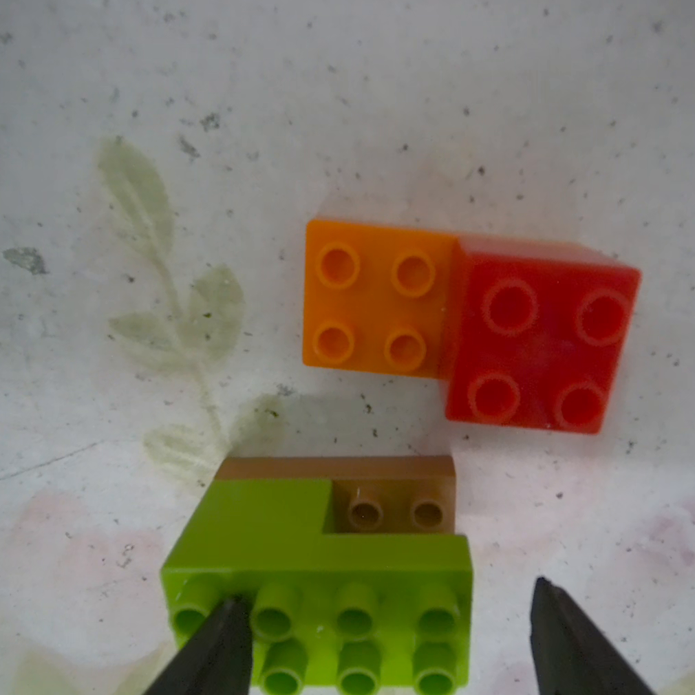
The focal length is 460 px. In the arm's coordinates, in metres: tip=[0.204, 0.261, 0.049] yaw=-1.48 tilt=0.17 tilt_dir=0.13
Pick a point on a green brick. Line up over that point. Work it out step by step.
Green brick: pixel (320, 592)
Where the gripper would land: (391, 616)
Offset right in the image ≈ -0.013 m
Offset up in the image ≈ 0.007 m
Image right, in the arm's axes = (cos(yaw), sin(yaw)) = (cos(-1.48), sin(-1.48)) = (0.091, -0.996)
Image up, in the arm's axes = (-sin(yaw), cos(yaw)) = (0.996, 0.091)
Move = offset right × image right + offset up × image up = -0.013 × (0.091, -0.996) + 0.007 × (0.996, 0.091) = (0.006, 0.014) m
Goal = tip + move = (0.204, 0.261) + (0.006, 0.014) = (0.210, 0.275) m
Distance to move = √(0.006² + 0.014²) = 0.015 m
Lined up already (within 0.02 m)? 0.015 < 0.02, so yes
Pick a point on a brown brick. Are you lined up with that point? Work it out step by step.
Brown brick: pixel (396, 510)
Where the gripper would land: (391, 616)
Offset right in the image ≈ 0.002 m
Offset up in the image ≈ 0.006 m
Image right, in the arm's axes = (cos(yaw), sin(yaw)) = (cos(-1.48), sin(-1.48)) = (0.091, -0.996)
Image up, in the arm's axes = (-sin(yaw), cos(yaw)) = (0.996, 0.091)
Move = offset right × image right + offset up × image up = 0.002 × (0.091, -0.996) + 0.006 × (0.996, 0.091) = (0.006, -0.001) m
Goal = tip + move = (0.204, 0.261) + (0.006, -0.001) = (0.210, 0.260) m
Distance to move = √(0.006² + (-0.001)²) = 0.006 m
Lined up (within 0.02 m)? 0.006 < 0.02, so yes
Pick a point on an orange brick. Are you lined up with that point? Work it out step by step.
Orange brick: pixel (375, 298)
Where the gripper would land: (391, 616)
Offset right in the image ≈ -0.004 m
Offset up in the image ≈ 0.058 m
Image right, in the arm's axes = (cos(yaw), sin(yaw)) = (cos(-1.48), sin(-1.48)) = (0.091, -0.996)
Image up, in the arm's axes = (-sin(yaw), cos(yaw)) = (0.996, 0.091)
Move = offset right × image right + offset up × image up = -0.004 × (0.091, -0.996) + 0.058 × (0.996, 0.091) = (0.057, 0.009) m
Goal = tip + move = (0.204, 0.261) + (0.057, 0.009) = (0.261, 0.270) m
Distance to move = √(0.057² + 0.009²) = 0.058 m
Lined up (within 0.02 m)? 0.058 ≥ 0.02, so no
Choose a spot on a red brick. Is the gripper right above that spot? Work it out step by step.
Red brick: pixel (542, 335)
Where the gripper would land: (391, 616)
Offset right in the image ≈ 0.027 m
Offset up in the image ≈ 0.055 m
Image right, in the arm's axes = (cos(yaw), sin(yaw)) = (cos(-1.48), sin(-1.48)) = (0.091, -0.996)
Image up, in the arm's axes = (-sin(yaw), cos(yaw)) = (0.996, 0.091)
Move = offset right × image right + offset up × image up = 0.027 × (0.091, -0.996) + 0.055 × (0.996, 0.091) = (0.057, -0.022) m
Goal = tip + move = (0.204, 0.261) + (0.057, -0.022) = (0.261, 0.239) m
Distance to move = √(0.057² + (-0.022)²) = 0.061 m
Lined up (within 0.02 m)? 0.061 ≥ 0.02, so no
